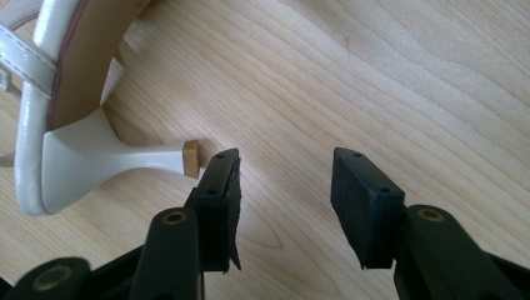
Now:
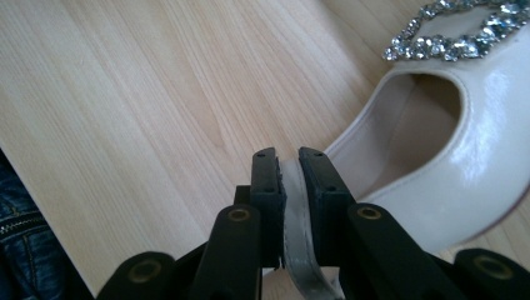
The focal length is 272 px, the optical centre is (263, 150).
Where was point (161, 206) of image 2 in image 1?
out of view
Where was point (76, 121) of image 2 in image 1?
out of view
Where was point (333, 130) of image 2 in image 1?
out of view
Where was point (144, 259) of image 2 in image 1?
on the gripper
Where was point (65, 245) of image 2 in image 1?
out of view
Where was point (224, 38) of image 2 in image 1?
out of view
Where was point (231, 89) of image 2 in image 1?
out of view
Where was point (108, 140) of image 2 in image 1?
out of view
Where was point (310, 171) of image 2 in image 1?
on the gripper
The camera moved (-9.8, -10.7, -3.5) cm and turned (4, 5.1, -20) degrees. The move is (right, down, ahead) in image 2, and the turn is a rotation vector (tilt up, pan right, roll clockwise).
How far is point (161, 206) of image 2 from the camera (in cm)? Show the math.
Match in image 1: out of view, so can't triangulate
Depth ≈ 17.3 cm
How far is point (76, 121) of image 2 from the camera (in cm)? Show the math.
Match in image 1: out of view, so can't triangulate
Depth ≈ 17.3 cm
